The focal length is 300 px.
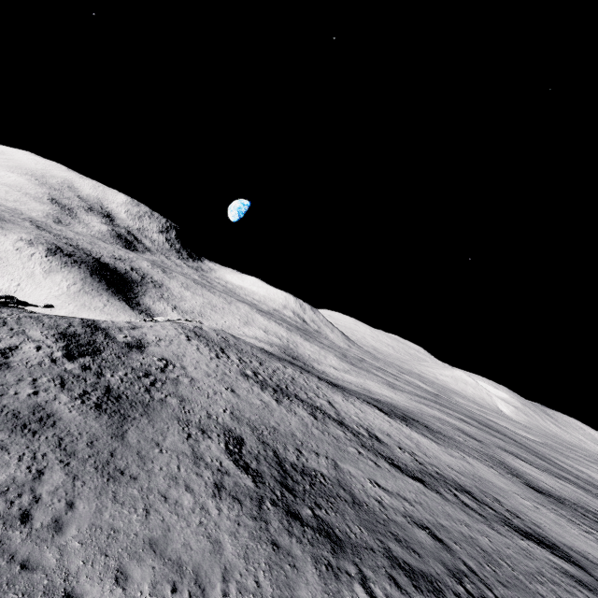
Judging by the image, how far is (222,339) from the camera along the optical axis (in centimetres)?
4334

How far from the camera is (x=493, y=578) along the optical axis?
530 inches

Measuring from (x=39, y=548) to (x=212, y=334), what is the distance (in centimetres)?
3771

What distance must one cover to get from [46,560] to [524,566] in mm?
21586

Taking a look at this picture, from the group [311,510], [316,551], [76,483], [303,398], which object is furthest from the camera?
[303,398]

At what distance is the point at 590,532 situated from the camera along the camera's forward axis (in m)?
28.7

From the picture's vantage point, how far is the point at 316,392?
120 ft

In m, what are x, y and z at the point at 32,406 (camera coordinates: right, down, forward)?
(-10.93, 4.42, 12.25)

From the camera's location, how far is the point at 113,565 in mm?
7285

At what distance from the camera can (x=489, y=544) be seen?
1678 centimetres

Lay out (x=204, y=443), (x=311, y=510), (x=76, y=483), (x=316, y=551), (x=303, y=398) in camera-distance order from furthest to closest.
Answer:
(x=303, y=398) → (x=204, y=443) → (x=311, y=510) → (x=316, y=551) → (x=76, y=483)

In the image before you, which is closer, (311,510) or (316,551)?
(316,551)

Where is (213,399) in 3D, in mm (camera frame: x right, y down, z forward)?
(-6049, 7107, 21156)

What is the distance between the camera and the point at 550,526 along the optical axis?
25.4 metres

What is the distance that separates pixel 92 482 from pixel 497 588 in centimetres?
1683

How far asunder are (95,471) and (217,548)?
16.1 ft

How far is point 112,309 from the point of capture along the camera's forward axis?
79.5 meters

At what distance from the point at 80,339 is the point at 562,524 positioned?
4378cm

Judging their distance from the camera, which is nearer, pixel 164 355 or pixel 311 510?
pixel 311 510

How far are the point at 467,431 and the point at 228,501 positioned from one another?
69.8 meters

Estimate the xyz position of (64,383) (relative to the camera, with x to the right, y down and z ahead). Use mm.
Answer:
(-11801, 4247, 15016)

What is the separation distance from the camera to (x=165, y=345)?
28.7 m
